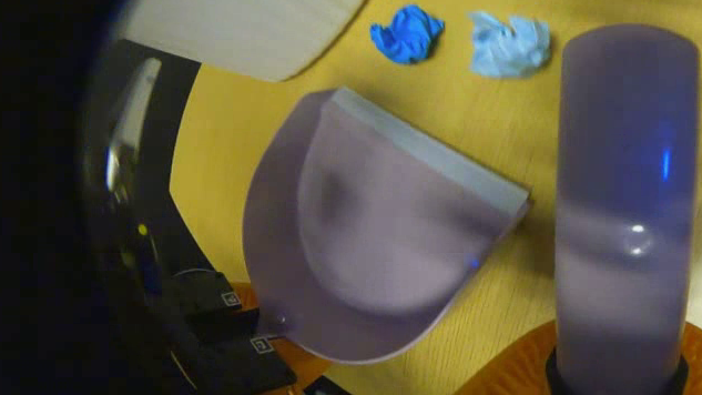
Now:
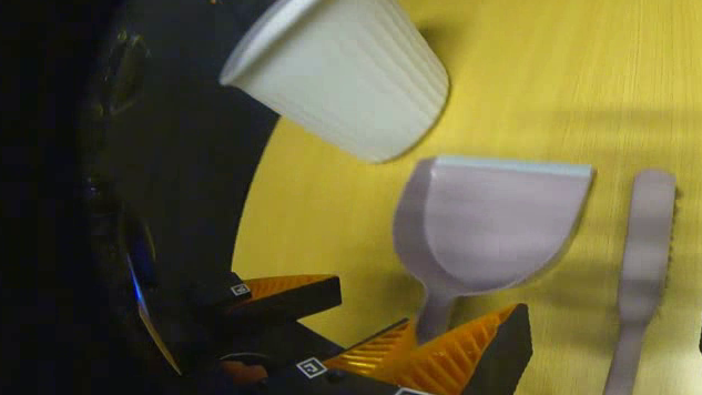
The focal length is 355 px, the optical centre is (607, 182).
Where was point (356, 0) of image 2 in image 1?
moved
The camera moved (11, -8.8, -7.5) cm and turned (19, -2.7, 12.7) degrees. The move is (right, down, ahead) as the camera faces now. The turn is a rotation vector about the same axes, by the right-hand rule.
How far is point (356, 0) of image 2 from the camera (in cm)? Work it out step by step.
Match in image 1: it moved, so can't triangulate
Depth ≈ 18.3 cm
